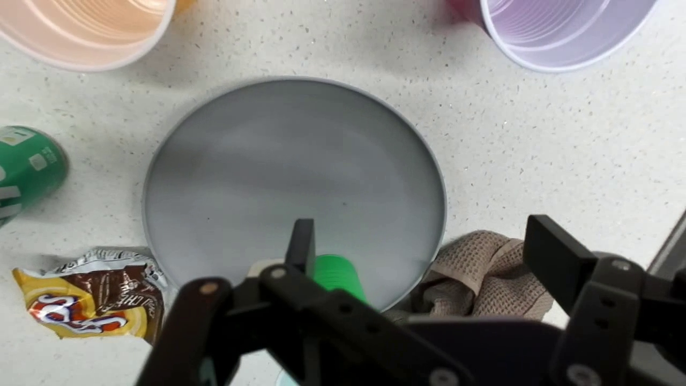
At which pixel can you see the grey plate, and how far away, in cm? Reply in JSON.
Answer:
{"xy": [300, 150], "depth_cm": 32.9}

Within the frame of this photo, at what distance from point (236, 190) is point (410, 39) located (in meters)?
0.189

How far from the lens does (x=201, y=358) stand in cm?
8.1

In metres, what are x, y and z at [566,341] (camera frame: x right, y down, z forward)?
(0.043, 0.030, 0.077)

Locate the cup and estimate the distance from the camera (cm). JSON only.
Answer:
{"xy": [336, 273], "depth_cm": 35.0}

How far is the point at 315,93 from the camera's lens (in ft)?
0.996

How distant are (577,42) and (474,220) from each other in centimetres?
20.0

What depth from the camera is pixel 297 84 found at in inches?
11.70

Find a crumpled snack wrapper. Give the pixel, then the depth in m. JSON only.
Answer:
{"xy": [102, 299], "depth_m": 0.342}

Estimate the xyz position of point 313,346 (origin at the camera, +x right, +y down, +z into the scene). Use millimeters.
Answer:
(-8, 38, 94)

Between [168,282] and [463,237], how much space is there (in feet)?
0.960

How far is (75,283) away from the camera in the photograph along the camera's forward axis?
34.0 centimetres

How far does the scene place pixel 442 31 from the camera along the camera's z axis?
297 millimetres

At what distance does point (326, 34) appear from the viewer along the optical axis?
0.291 m

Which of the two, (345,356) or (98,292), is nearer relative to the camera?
(345,356)

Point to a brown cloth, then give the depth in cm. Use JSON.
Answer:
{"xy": [482, 273], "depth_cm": 36.1}

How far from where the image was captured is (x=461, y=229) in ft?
1.258

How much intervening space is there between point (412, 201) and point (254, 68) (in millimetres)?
177

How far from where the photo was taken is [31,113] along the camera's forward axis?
0.300 m

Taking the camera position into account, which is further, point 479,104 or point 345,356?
point 479,104

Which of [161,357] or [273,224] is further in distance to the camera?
[273,224]
